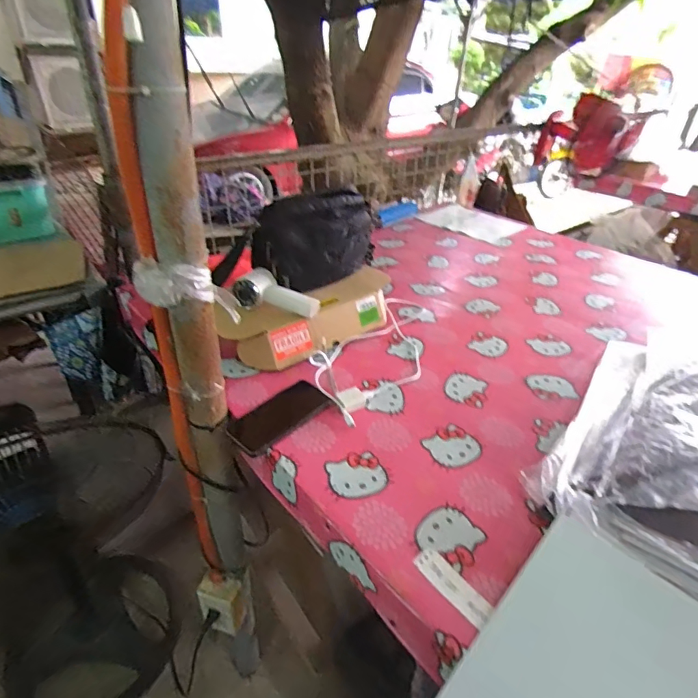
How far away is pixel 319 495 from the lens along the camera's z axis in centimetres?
60.4

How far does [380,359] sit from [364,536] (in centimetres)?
37.0

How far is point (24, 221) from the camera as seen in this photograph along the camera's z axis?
152.5 cm

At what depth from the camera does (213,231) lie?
4.108 feet

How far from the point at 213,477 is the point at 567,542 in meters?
0.542

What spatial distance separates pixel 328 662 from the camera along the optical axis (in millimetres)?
1030

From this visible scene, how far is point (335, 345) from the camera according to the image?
864mm

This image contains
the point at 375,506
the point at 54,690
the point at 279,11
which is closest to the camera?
the point at 375,506

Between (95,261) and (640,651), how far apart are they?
1.580m

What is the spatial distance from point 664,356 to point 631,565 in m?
0.512

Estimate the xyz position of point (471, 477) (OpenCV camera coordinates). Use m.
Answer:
(0.169, 0.178, 0.634)

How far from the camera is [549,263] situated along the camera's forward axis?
125.5 centimetres

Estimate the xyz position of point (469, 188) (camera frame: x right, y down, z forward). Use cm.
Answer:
(46.1, -61.4, 173.6)

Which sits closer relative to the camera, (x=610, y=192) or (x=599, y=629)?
(x=599, y=629)

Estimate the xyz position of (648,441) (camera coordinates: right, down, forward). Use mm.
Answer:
(403, 124, 618)

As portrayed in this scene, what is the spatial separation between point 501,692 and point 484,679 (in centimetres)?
1.7

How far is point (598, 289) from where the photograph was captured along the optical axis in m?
1.126

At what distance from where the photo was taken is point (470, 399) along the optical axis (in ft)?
2.506

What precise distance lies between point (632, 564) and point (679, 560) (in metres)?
0.095

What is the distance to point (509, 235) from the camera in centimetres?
143.1

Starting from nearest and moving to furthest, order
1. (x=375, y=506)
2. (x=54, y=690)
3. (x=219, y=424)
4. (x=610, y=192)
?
(x=375, y=506)
(x=219, y=424)
(x=54, y=690)
(x=610, y=192)

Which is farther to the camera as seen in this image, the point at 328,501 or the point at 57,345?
the point at 57,345
